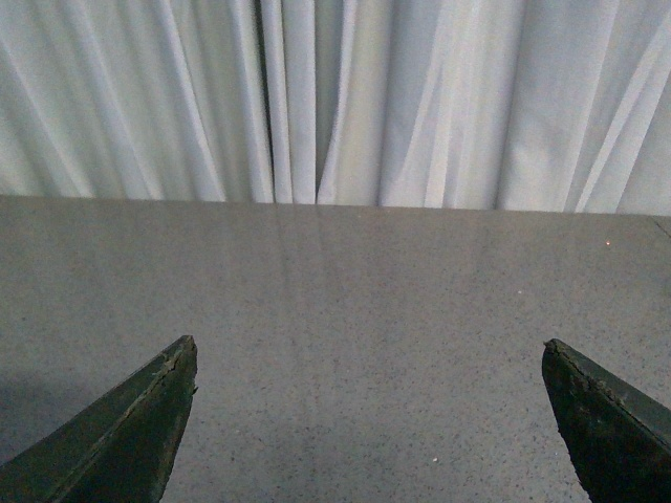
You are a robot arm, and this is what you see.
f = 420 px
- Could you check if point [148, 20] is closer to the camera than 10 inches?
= no
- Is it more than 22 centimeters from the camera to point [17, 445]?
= yes
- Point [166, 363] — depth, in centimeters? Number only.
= 8.5
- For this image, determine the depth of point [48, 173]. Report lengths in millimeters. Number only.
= 740
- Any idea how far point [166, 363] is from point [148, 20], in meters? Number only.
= 0.656
